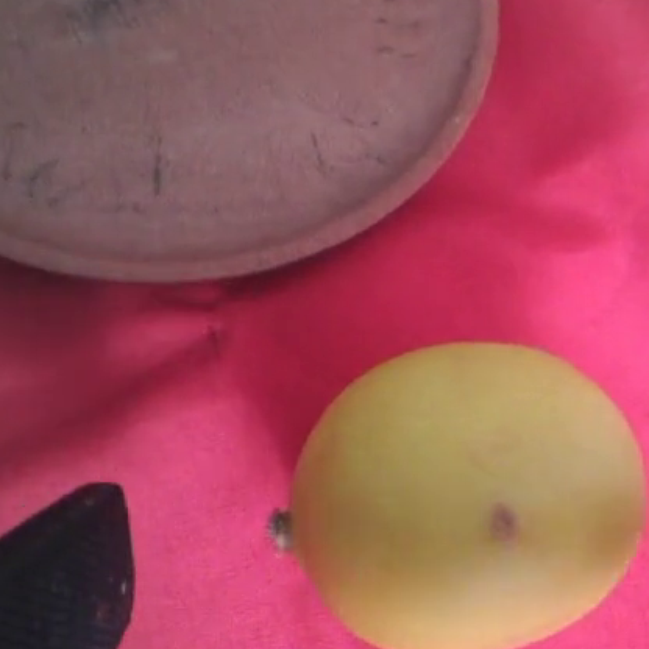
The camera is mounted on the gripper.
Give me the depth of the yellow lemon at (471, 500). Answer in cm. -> 11.4 cm
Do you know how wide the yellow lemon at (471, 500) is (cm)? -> 5.8 cm
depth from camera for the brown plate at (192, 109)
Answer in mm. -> 173 mm
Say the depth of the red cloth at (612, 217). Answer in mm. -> 183 mm
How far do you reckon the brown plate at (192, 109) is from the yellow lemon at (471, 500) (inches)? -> 4.4 in
